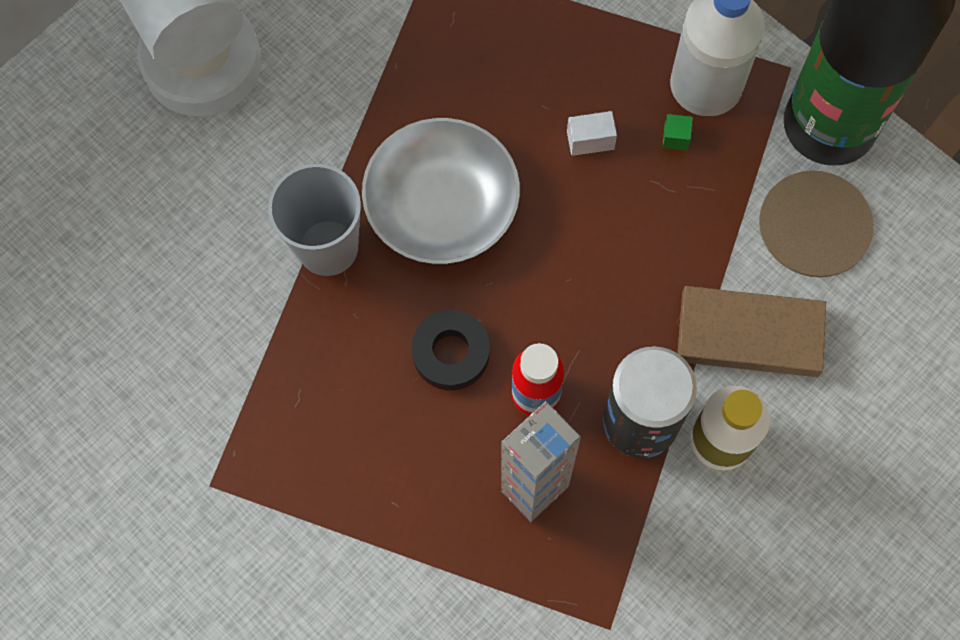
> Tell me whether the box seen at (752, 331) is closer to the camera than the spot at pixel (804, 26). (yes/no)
yes
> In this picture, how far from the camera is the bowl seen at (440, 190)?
About 4.2 ft.
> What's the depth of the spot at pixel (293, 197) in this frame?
4.0 ft or so.
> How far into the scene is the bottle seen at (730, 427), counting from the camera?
Roughly 3.6 ft from the viewpoint.
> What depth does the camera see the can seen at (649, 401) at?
It's roughly 3.6 ft from the lens.
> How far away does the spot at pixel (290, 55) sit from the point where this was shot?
Looks like 4.4 ft.
